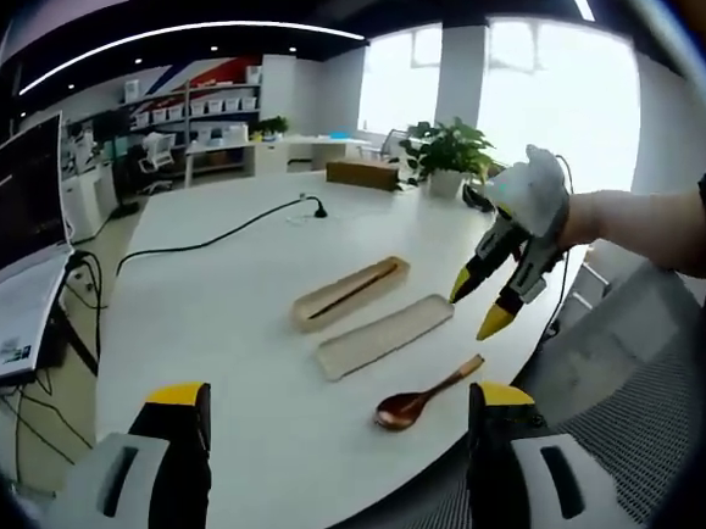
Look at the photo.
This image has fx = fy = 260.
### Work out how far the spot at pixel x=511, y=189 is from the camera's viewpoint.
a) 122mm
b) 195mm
b

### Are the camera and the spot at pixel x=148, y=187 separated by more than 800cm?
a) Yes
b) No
b

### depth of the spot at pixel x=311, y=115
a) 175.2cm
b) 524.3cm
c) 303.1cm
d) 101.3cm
b

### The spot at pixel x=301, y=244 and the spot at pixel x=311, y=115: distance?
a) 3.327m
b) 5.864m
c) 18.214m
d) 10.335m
b

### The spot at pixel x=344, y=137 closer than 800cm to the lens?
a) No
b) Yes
b

